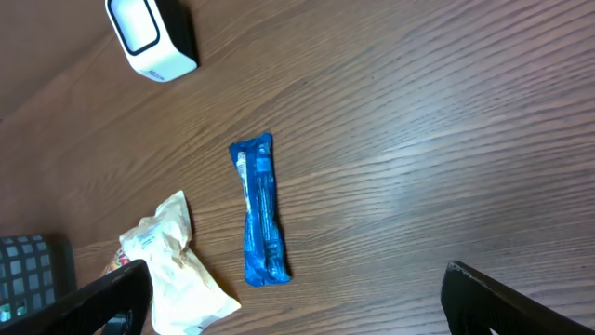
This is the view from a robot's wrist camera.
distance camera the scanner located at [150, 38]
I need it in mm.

~418 millimeters.

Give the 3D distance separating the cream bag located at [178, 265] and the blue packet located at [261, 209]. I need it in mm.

~160 millimeters.

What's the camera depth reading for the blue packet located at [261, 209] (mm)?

~401 millimeters.

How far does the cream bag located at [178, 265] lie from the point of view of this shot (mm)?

~441 millimeters.

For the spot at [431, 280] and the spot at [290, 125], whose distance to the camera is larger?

The spot at [290, 125].

